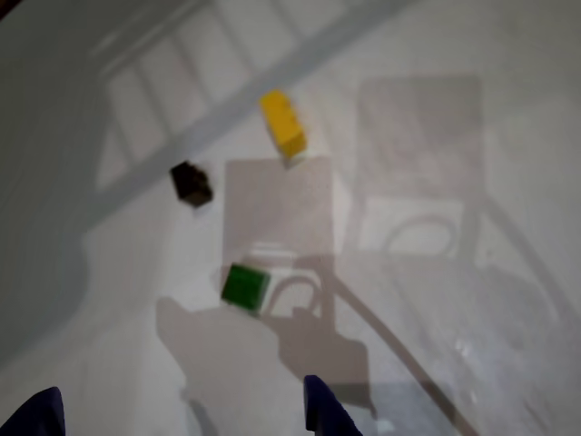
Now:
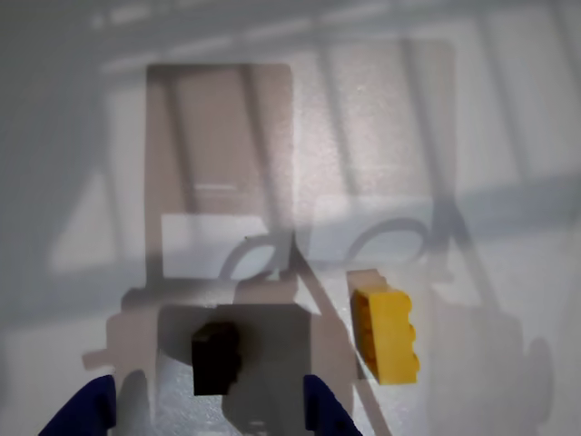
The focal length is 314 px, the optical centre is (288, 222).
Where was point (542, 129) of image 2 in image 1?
out of view
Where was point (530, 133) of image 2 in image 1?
out of view
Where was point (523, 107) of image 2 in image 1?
out of view
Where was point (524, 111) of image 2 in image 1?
out of view
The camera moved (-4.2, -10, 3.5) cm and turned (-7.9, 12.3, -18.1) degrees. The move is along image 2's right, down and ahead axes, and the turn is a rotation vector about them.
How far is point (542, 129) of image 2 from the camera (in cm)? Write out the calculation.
Same point in image 1: out of view, so can't triangulate
Depth by eye ≈ 12.0 cm
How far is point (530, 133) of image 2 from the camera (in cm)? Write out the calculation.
Same point in image 1: out of view, so can't triangulate
Depth by eye ≈ 12.0 cm
